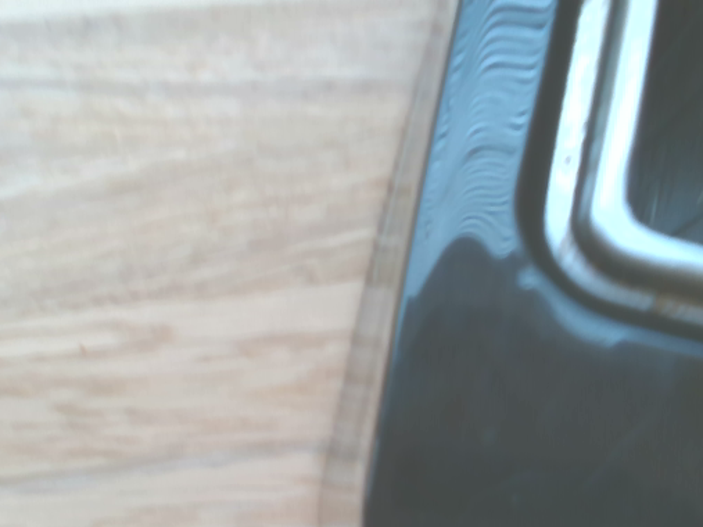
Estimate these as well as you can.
At what distance from the camera does the spot at pixel column 265, row 65 appear? Measure in mm. No need to be exact. Just the number. Answer: 256
In this picture, how far from the camera is the spot at pixel column 56, row 161? Measure in mm. No need to be exact. Just the number. Answer: 244
Depth estimate for the spot at pixel column 49, row 311, please. Measure in mm. No need to be exact. Just the number. Answer: 232
How far away does the spot at pixel column 88, row 49 sit from the point where this was shot? Measure in mm. No need to be exact. Just the number. Answer: 254
what is distance of the spot at pixel column 118, row 257 to the camera
Measure in mm. No need to be exact. Just the number. Answer: 237
